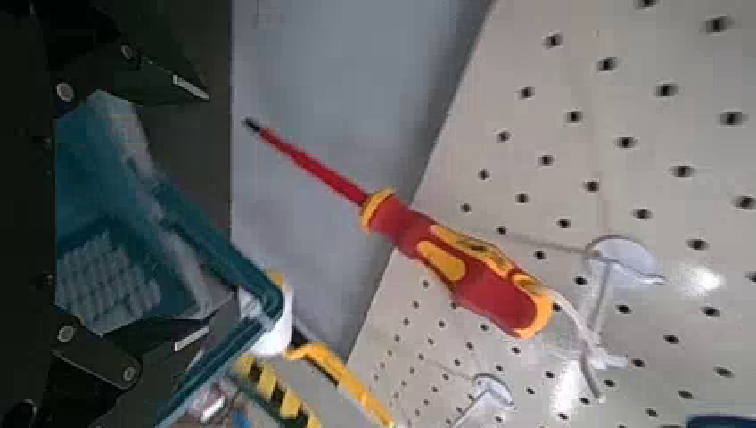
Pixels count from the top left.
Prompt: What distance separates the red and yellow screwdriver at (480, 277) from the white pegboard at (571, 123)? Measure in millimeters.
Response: 107

